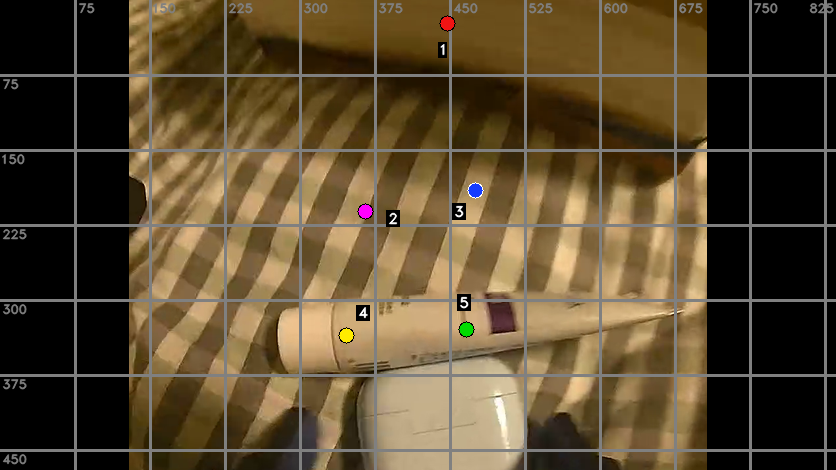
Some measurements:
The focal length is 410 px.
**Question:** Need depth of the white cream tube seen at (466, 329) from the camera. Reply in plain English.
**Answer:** Somewhere near 103 mm.

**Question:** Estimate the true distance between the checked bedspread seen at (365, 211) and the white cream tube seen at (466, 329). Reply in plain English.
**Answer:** It comes to 52 mm.

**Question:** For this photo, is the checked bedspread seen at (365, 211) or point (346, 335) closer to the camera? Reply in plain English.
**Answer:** Point (346, 335) is in front.

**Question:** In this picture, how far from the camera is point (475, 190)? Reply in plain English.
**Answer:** I'd say 133 mm.

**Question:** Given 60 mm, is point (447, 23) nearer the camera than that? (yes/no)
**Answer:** No

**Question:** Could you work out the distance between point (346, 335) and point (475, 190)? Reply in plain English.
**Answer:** That's roughly 63 mm.

